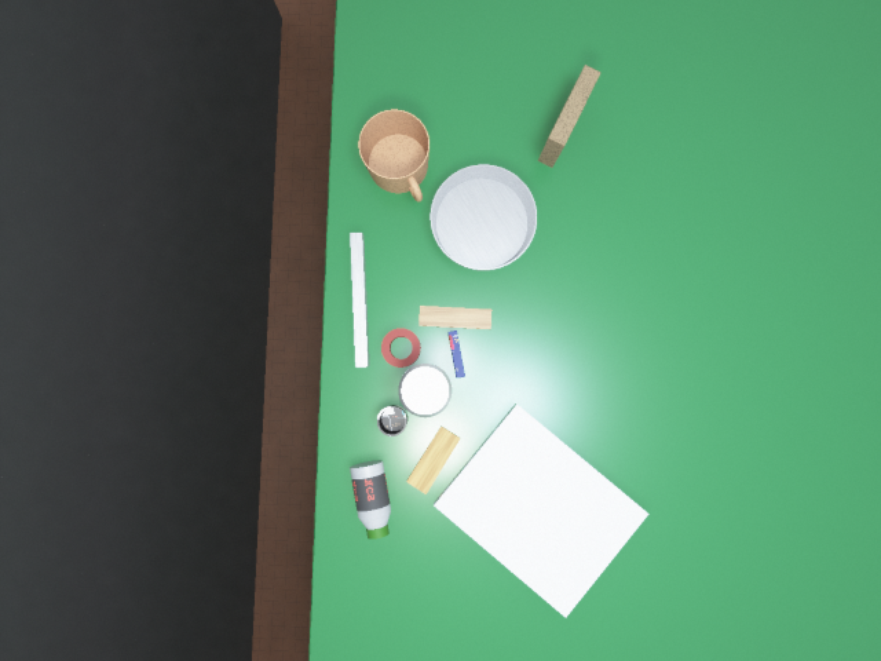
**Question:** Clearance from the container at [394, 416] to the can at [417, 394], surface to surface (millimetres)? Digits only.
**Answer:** 11

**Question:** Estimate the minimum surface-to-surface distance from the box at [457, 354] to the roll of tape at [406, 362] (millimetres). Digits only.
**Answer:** 41

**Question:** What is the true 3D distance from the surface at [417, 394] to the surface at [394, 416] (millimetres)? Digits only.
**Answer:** 127

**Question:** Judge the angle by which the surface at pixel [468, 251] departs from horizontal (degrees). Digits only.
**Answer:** 0

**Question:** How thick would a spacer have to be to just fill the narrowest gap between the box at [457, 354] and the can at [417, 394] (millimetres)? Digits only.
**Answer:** 10

